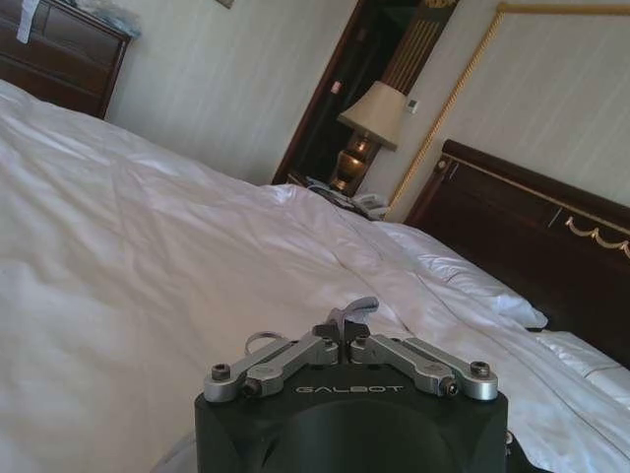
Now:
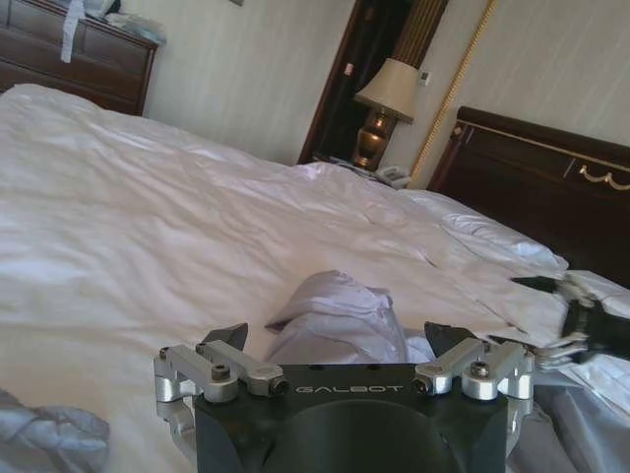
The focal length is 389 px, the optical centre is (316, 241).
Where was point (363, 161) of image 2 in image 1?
[341, 184]
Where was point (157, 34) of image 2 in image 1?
[132, 26]
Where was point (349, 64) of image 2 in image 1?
[337, 82]
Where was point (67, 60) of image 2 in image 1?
[24, 40]
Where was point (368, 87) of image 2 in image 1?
[353, 108]
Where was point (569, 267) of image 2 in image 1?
[547, 325]
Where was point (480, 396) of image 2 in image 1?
moved
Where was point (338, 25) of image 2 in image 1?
[328, 41]
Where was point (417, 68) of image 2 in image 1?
[406, 95]
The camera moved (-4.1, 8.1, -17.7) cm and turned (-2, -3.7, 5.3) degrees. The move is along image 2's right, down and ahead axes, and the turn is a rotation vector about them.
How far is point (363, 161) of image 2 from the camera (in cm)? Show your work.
Same point in image 1: (341, 184)
Lens distortion: small
Without the rotation = (341, 184) rotated by (2, 3.7, -5.3) degrees = (360, 166)
Parallax in y = 166 - 161 = 5 px, too small to triangulate
Estimated depth ~ 275.1 cm
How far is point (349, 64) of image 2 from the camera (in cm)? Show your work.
Same point in image 1: (337, 82)
Lens distortion: small
Without the rotation = (337, 82) rotated by (2, 3.7, -5.3) degrees = (347, 63)
Parallax in x = 347 - 349 = -2 px, too small to triangulate
Estimated depth ~ 364.3 cm
